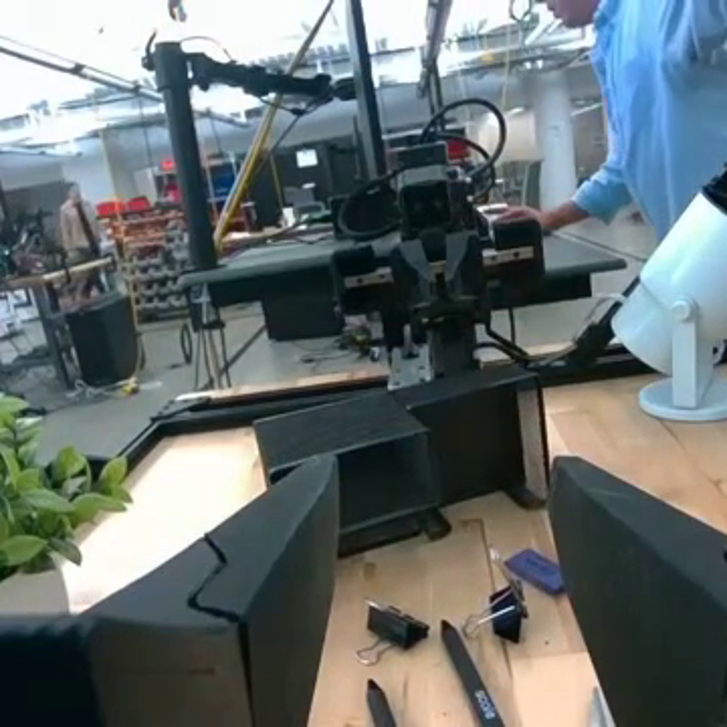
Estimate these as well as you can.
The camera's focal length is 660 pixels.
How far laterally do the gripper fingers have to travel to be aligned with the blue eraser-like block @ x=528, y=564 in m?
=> right: 0.082 metres
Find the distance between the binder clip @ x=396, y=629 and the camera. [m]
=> 0.386 metres
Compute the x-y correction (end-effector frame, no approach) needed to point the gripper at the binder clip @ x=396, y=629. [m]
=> left: 0.005 metres / down: 0.220 metres
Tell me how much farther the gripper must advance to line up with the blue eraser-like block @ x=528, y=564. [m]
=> 0.266 metres
